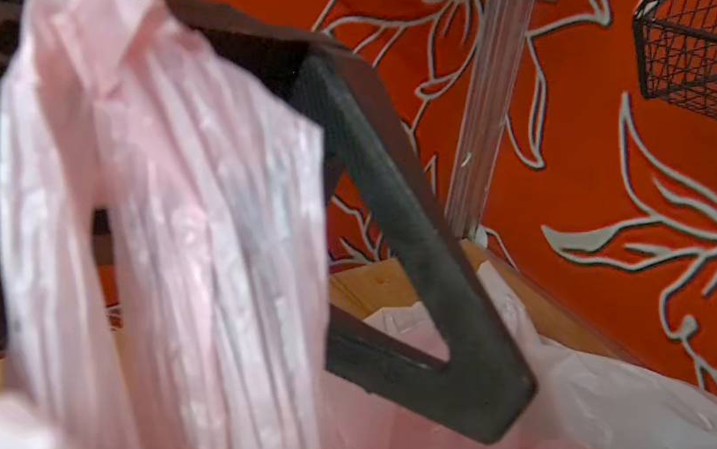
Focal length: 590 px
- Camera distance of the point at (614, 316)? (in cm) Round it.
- approx. 73 centimeters
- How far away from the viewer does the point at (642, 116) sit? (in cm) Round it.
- approx. 68 centimeters
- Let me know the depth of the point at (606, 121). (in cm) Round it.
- approx. 71 centimeters
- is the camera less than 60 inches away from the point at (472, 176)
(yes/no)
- yes
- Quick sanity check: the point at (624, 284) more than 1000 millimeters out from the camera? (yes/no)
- no
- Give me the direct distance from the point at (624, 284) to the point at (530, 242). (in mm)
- approx. 129 millimeters
